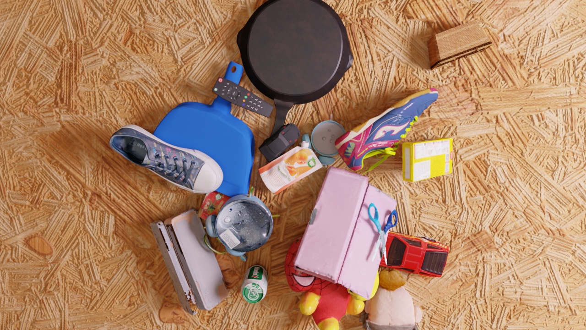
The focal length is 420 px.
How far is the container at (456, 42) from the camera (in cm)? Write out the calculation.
Edges: (429, 62), (490, 40)
Physical span across the line of sight ~ 13.1 cm
Apparent span = sqrt((490 - 429)**2 + (62 - 40)**2) = 65 px
Distance = focal length * physical span / apparent span = 420 * 13.1 / 65 = 84.6 cm
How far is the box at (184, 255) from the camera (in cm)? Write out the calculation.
Edges: (173, 216), (210, 309)
Physical span across the line of sight ~ 21.8 cm
Apparent span = sqrt((210 - 173)**2 + (309 - 216)**2) = 100 px
Distance = focal length * physical span / apparent span = 420 * 21.8 / 100 = 91.6 cm
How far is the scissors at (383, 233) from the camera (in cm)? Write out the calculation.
Edges: (394, 209), (381, 258)
Physical span across the line of sight ~ 10.4 cm
Apparent span = sqrt((394 - 381)**2 + (258 - 209)**2) = 51 px
Distance = focal length * physical span / apparent span = 420 * 10.4 / 51 = 85.6 cm
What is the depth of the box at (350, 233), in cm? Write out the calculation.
Edges: (367, 177), (328, 281)
Physical span across the line of sight ~ 22.4 cm
Apparent span = sqrt((367 - 328)**2 + (281 - 177)**2) = 111 px
Distance = focal length * physical span / apparent span = 420 * 22.4 / 111 = 84.8 cm
